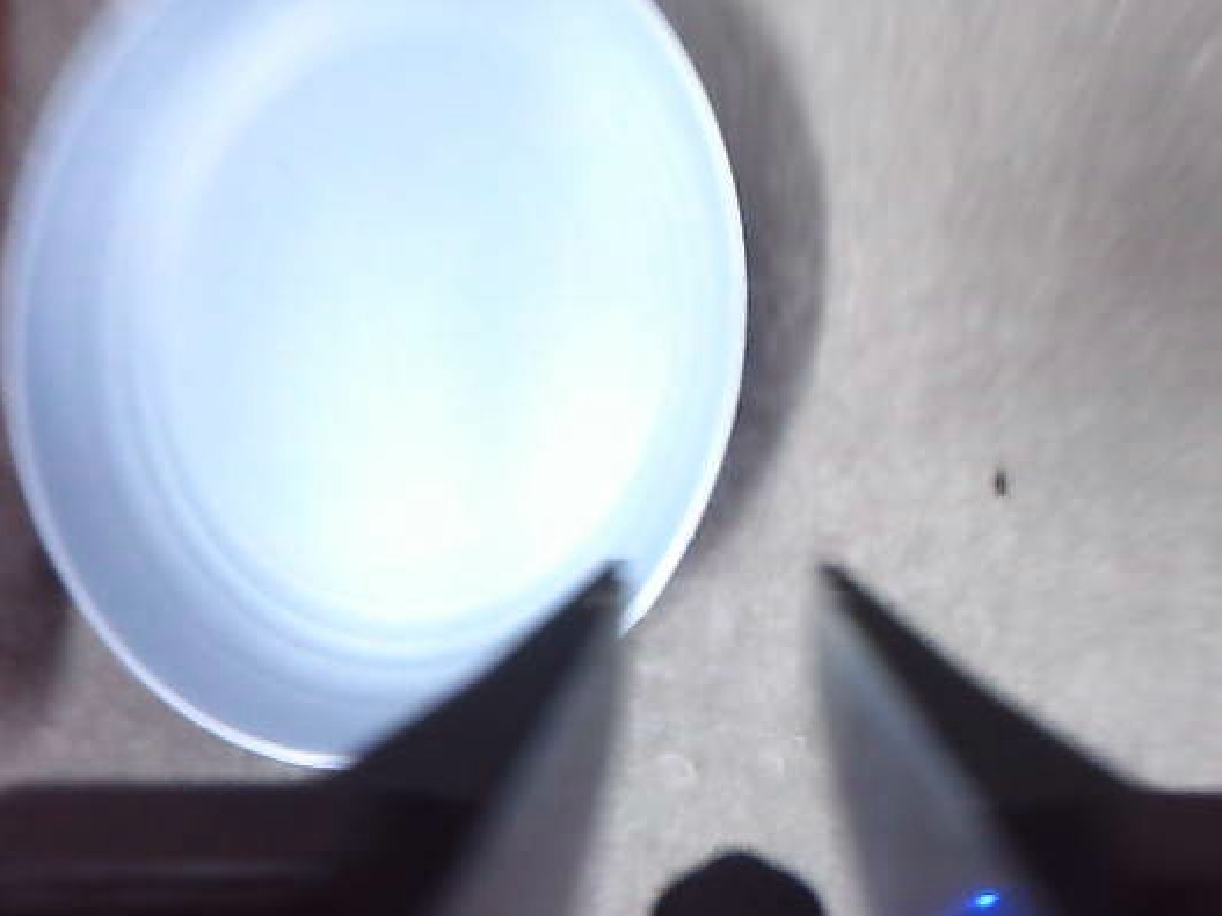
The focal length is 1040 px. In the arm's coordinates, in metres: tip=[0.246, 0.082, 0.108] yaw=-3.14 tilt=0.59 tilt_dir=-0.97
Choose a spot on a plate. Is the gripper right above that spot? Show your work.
Plate: pixel (374, 265)
Spot straight below the gripper: (890, 579)
Offset right in the image ≈ -0.127 m
Offset up in the image ≈ 0.073 m
Image right, in the arm's axes = (cos(yaw), sin(yaw)) = (cos(-3.14), sin(-3.14)) = (-1.000, -0.002)
Image up, in the arm's axes = (-sin(yaw), cos(yaw)) = (0.002, -1.000)
Move = offset right × image right + offset up × image up = -0.127 × (-1.000, -0.002) + 0.073 × (0.002, -1.000) = (0.127, -0.073) m
New position = tip + move = (0.246, 0.082) + (0.127, -0.073) = (0.373, 0.009) m
Distance to move = √(0.127² + (-0.073)²) = 0.146 m
Lined up (within 0.02 m)? 0.146 ≥ 0.02, so no
